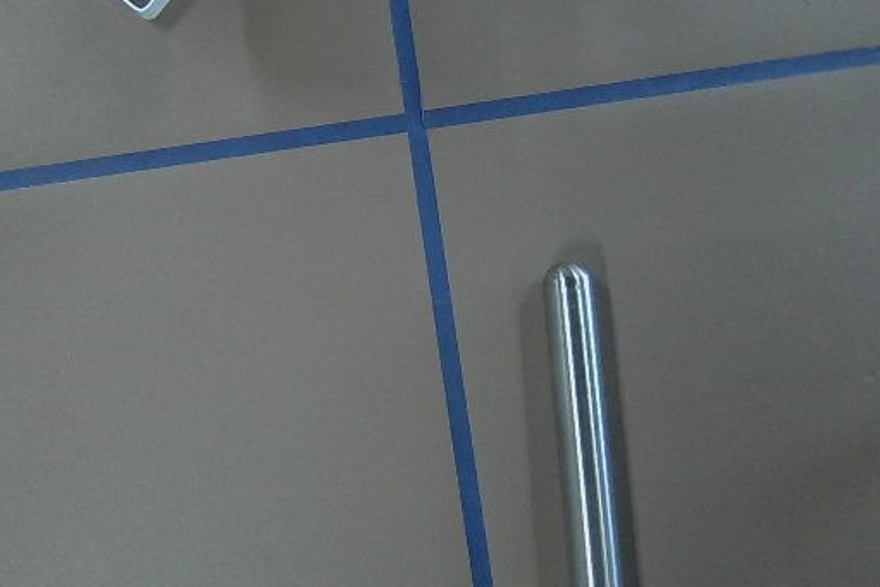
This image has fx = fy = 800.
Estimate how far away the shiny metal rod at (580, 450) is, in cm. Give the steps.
Physical size ≈ 2.3 cm
Endpoints: (560, 452), (608, 448)
Apparent size = √((608 − 560)² + (452 − 448)²) = 48 px
Distance from the camera = focal length × physical size / apparent size = 800 × 2.3 / 48 = 38.3 cm
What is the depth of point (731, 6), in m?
0.41
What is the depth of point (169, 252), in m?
0.41
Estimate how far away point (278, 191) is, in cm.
40.8
